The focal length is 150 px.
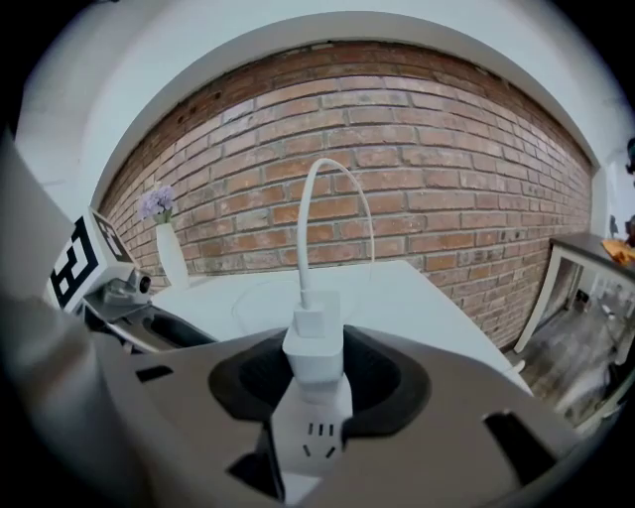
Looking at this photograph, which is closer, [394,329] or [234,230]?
[394,329]

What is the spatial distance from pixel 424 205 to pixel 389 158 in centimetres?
15.4

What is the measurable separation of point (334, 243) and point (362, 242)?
0.244 feet

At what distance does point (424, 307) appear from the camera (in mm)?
193

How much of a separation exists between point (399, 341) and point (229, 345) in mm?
97

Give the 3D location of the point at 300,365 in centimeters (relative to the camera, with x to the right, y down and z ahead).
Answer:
(-1.2, 7.3, 8.4)

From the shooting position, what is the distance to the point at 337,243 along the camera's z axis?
398 mm

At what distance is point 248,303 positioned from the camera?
11.19 inches

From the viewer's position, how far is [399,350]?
0.07 m

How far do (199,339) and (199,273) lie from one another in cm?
48.4

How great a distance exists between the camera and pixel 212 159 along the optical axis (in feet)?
1.21

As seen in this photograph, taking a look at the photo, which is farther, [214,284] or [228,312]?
[214,284]

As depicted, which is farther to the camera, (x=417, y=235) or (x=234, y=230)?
(x=234, y=230)

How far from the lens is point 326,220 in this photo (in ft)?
1.26

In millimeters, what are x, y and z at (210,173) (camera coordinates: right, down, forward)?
(-346, -259, 383)

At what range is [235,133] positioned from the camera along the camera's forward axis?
342 millimetres

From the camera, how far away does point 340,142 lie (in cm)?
32.5

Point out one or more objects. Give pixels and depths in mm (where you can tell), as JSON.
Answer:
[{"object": "strip", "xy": [309, 438]}, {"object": "charger", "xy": [315, 347], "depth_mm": 84}]
